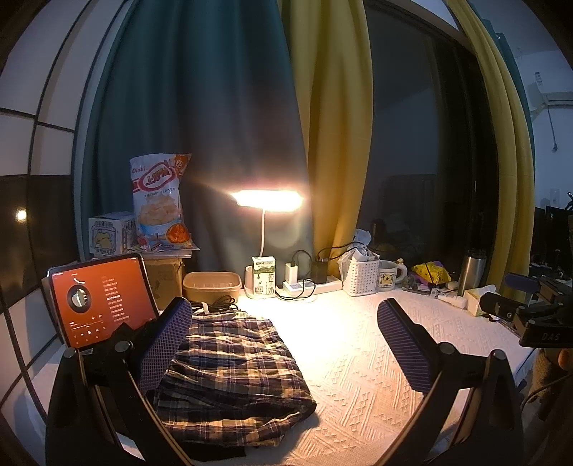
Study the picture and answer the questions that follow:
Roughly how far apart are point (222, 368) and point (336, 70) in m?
0.775

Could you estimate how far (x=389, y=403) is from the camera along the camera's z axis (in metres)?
0.250

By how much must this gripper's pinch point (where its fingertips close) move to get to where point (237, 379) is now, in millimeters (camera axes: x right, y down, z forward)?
(-68, 171, 137)

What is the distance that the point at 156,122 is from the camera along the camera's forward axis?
0.528 meters

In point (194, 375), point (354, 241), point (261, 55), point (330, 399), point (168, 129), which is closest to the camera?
point (194, 375)

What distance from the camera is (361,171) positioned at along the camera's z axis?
1.983 feet

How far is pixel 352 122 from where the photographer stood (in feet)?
1.796

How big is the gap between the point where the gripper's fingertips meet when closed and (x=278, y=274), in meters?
0.575

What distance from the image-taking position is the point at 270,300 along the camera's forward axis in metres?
0.615

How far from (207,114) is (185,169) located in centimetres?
18.1

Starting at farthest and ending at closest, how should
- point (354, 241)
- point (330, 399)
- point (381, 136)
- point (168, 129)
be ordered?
1. point (381, 136)
2. point (354, 241)
3. point (168, 129)
4. point (330, 399)

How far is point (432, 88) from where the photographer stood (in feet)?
3.003

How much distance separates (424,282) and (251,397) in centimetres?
68.3

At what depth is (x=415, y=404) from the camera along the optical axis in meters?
0.232

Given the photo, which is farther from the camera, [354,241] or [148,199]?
[354,241]

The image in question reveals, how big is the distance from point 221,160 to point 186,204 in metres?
0.173

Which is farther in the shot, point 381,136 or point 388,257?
point 381,136

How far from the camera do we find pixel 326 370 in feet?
1.142

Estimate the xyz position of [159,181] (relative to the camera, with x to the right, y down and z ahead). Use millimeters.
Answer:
(-351, -156, 537)

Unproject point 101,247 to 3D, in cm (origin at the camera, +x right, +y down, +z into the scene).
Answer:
(-48.9, 2.8, 43.6)

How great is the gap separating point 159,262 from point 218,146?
0.345 m

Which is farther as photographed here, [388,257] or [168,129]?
[388,257]

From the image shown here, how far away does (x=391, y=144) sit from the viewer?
0.987 m

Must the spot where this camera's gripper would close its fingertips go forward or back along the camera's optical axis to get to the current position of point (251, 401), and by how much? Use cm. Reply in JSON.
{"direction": "forward", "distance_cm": 10.8}

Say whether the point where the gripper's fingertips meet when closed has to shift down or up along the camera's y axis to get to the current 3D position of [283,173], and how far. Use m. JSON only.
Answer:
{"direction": "up", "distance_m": 0.203}

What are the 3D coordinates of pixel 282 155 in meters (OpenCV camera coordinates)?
(-0.004, -0.212, 0.548)

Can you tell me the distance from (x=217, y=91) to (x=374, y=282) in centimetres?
74.5
